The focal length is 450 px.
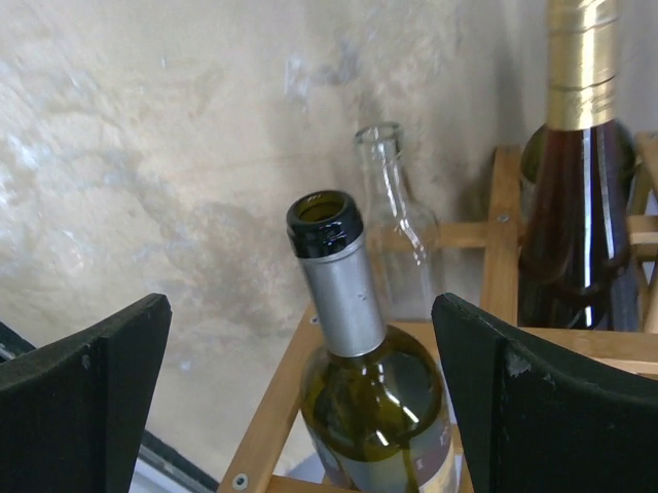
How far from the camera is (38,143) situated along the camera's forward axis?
0.239 metres

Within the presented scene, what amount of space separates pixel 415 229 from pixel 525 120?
200 millimetres

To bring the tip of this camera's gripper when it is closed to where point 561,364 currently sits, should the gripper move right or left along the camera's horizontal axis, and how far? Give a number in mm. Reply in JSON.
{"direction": "right", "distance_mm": 54}

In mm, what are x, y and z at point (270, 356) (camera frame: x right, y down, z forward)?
(-52, 98, 391)

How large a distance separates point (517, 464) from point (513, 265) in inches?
8.04

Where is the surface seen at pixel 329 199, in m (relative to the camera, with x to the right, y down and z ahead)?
(0.000, -0.018, 0.170)

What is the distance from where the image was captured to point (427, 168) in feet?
1.240

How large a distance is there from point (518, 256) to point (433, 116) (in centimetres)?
13.3

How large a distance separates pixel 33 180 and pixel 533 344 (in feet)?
0.872

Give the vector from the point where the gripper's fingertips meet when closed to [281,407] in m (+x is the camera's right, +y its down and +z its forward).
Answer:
(-0.016, 0.067, 0.083)

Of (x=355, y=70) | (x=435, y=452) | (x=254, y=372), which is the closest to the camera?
(x=435, y=452)

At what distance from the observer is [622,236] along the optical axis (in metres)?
0.250

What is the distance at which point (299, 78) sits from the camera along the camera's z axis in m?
0.294

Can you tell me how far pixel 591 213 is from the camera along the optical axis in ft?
0.795

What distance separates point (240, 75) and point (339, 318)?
175 mm

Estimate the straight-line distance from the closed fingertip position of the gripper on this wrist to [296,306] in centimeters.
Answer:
23.3

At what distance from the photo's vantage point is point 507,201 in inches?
13.19

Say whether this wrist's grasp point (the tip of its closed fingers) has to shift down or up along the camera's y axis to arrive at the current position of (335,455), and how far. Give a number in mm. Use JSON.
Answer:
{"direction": "down", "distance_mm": 82}

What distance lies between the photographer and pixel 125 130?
258 mm

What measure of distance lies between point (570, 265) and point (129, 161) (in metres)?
0.266

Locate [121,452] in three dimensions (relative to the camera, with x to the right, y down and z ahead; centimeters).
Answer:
(-5.2, 5.2, 10.8)

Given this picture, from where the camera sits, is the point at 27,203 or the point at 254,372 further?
the point at 254,372

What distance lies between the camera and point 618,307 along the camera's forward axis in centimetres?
26.4

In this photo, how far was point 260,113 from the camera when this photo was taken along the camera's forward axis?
29.1cm

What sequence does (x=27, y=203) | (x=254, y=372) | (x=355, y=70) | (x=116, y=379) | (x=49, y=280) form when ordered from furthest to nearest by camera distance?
(x=254, y=372)
(x=355, y=70)
(x=49, y=280)
(x=27, y=203)
(x=116, y=379)

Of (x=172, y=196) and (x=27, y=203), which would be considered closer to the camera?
(x=27, y=203)
